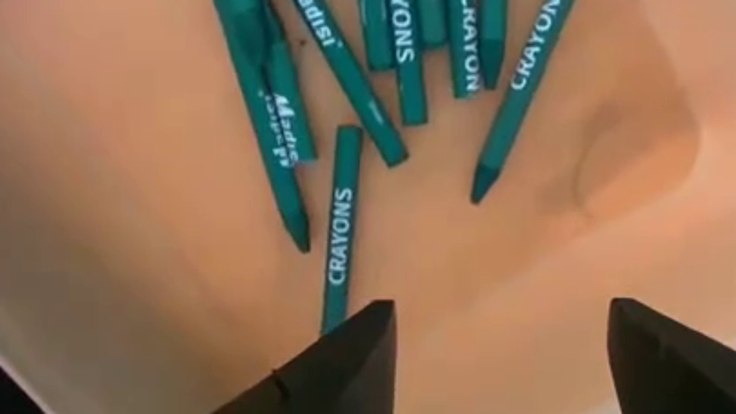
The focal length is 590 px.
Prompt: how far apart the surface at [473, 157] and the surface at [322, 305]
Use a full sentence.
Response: In the real scene, the surface at [473, 157] and the surface at [322, 305] are separated by 2.8in, point to point.

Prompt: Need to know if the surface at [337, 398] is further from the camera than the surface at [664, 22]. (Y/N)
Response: N.

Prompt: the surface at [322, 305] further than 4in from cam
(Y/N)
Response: Y.

